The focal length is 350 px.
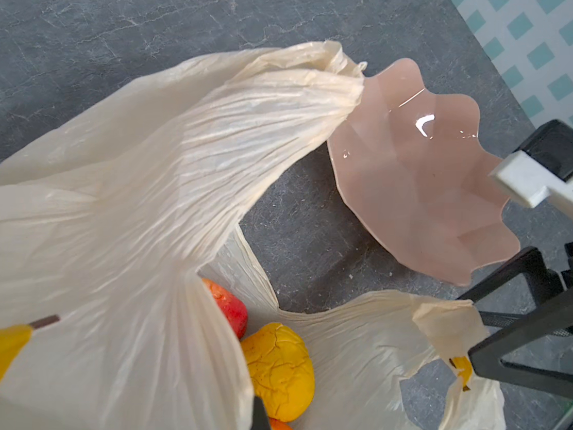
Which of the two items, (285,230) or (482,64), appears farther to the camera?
(482,64)

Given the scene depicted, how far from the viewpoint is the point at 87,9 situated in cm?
36.1

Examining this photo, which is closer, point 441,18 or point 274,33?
point 274,33

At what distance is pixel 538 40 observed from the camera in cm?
66.0

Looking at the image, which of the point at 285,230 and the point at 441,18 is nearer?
the point at 285,230

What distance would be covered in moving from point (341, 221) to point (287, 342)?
0.17m

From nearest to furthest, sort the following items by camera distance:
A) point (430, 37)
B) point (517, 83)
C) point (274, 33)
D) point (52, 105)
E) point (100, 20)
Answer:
1. point (52, 105)
2. point (100, 20)
3. point (274, 33)
4. point (430, 37)
5. point (517, 83)

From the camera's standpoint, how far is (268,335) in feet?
0.92

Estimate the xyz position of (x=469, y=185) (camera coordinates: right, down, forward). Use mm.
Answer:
(219, -33, 469)

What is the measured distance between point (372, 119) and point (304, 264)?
20.1 cm

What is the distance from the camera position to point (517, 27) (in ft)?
2.21

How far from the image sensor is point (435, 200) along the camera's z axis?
1.520 feet

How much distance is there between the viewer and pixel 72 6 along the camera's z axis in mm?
354

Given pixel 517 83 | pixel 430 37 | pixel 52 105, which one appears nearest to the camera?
pixel 52 105

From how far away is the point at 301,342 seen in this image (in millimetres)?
285

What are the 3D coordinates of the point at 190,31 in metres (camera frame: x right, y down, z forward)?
(-0.119, -0.210, 0.413)

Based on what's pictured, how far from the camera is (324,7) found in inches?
21.16

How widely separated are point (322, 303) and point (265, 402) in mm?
124

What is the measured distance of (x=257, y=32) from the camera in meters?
0.46

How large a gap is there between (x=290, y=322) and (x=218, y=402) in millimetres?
256

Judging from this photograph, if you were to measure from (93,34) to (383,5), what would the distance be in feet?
1.52

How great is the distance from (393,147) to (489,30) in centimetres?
39.9

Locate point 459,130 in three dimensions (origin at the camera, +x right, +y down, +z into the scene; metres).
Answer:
(0.210, -0.098, 0.475)
